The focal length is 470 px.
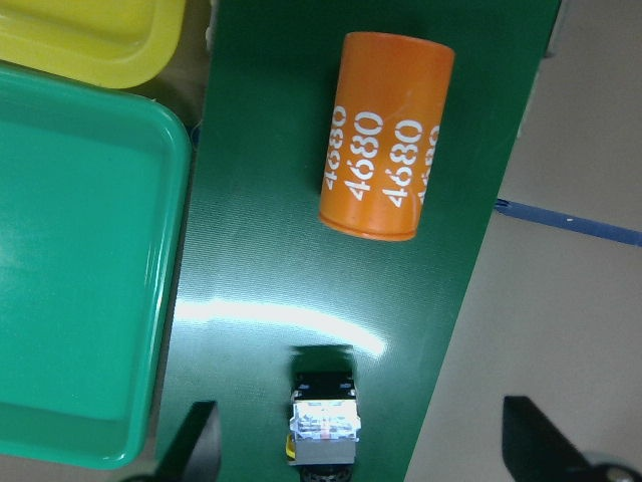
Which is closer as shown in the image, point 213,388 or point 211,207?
point 211,207

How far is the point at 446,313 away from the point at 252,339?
10.5 cm

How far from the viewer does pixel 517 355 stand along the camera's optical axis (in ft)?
1.119

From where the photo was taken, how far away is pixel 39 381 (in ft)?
1.065

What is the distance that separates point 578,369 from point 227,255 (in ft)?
0.911

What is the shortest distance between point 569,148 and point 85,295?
331 millimetres

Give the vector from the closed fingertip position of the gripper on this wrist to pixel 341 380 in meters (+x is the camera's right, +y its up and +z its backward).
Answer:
(-0.002, -0.017, -0.092)

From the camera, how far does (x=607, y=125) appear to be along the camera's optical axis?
0.298 m

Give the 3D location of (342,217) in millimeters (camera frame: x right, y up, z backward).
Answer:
(8, 10, -196)

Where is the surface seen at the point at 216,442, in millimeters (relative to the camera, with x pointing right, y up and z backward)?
(-32, -61, -142)

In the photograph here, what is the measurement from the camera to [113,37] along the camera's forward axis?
266 millimetres

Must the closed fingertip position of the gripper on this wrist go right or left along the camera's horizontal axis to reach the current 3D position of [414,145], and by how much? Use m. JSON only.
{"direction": "right", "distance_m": 0.024}

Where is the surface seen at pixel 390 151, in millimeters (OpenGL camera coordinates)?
(26, 35, -182)

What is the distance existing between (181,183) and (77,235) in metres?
0.085

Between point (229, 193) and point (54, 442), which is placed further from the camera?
point (54, 442)

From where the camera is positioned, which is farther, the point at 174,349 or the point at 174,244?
the point at 174,244

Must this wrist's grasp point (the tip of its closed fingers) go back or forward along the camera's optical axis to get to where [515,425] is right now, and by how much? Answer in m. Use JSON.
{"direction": "back", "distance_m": 0.025}

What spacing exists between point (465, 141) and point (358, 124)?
0.068 meters

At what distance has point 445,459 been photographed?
363mm

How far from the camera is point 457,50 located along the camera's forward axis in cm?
21.3

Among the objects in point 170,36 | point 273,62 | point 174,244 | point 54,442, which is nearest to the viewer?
point 273,62

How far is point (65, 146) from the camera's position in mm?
282

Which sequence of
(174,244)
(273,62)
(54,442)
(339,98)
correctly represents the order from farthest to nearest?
(54,442) > (174,244) > (273,62) > (339,98)

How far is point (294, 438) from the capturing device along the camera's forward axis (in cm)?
25.3

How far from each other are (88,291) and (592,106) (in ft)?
1.136

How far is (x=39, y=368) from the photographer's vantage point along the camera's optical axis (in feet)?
1.056

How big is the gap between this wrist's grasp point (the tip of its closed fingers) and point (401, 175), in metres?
0.090
